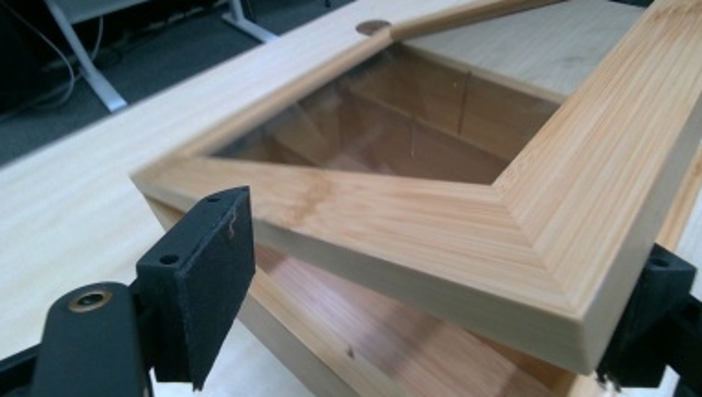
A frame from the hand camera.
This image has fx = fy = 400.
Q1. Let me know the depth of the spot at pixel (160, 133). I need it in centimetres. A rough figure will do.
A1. Roughly 39cm.

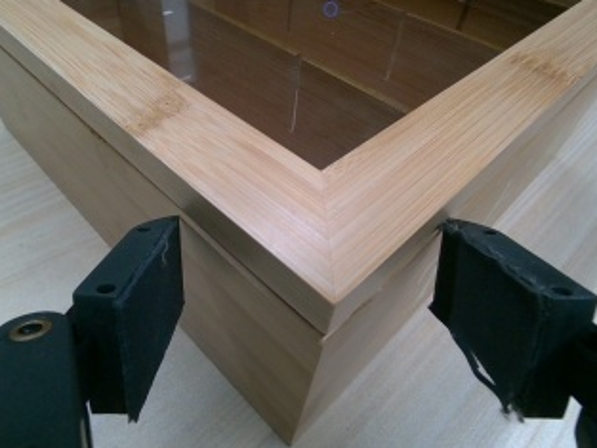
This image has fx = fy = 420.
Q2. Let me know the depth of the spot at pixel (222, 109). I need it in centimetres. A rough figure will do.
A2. Roughly 9cm.

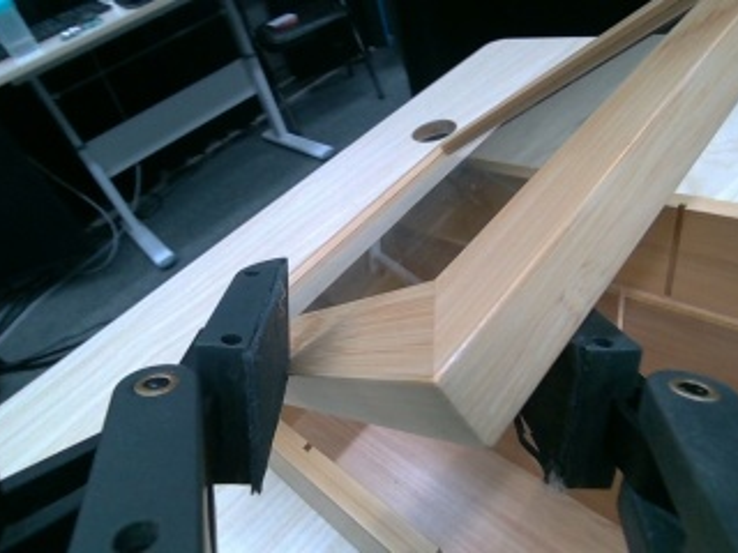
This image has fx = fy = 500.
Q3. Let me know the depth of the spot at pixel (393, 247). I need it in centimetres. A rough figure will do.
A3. Roughly 31cm.

